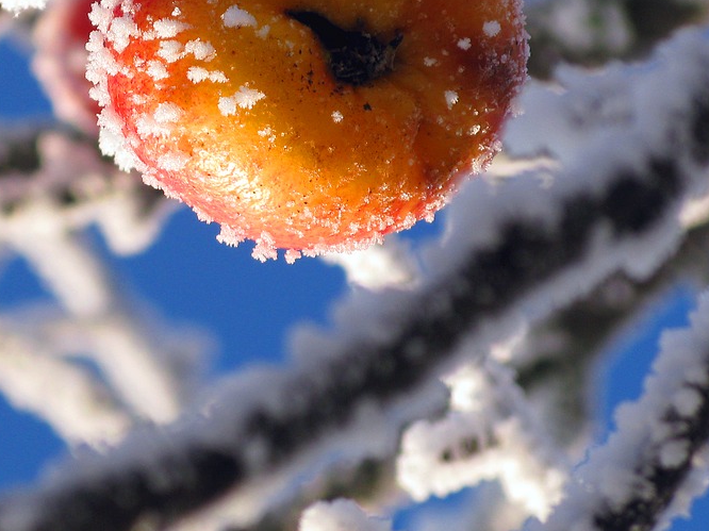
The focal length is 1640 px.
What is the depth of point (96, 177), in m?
0.276
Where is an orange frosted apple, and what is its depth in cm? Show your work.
Location: (310, 51)
Edges: (101, 104), (518, 2)
Span in the image = sqrt((518 - 101)^2 + (104 - 2)^2) = 429 px
Physical span: about 4.6 cm
Depth = focal length * physical span / span in the image = 1640 * 4.6 / 429 = 17.6 cm
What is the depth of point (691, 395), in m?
0.187
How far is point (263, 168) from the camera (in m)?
0.174
